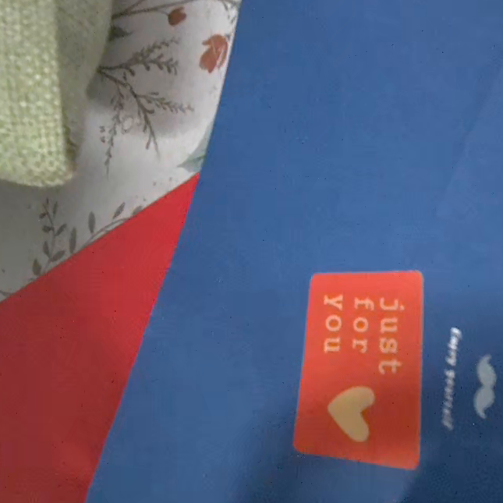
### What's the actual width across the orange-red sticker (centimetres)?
2.6 centimeters, roughly.

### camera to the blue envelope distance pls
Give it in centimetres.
Maybe 11.2 centimeters.

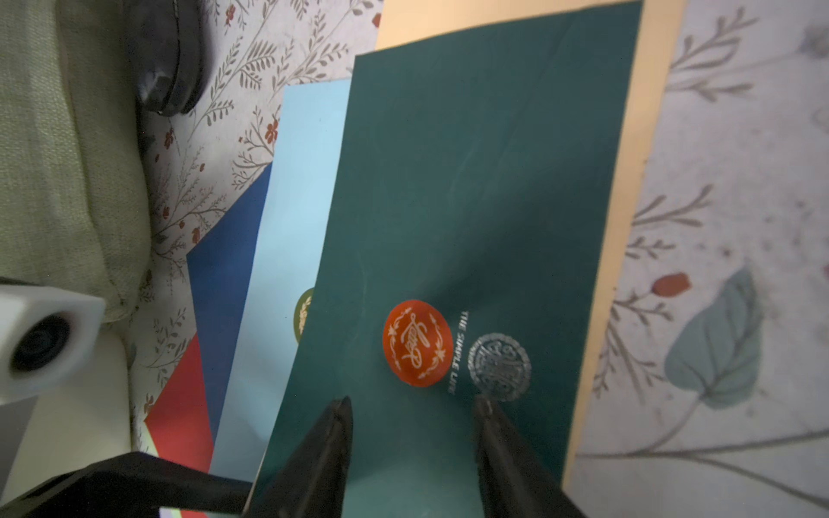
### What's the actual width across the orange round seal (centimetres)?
2.7 centimeters, roughly.

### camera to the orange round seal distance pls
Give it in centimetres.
Maybe 10.8 centimeters.

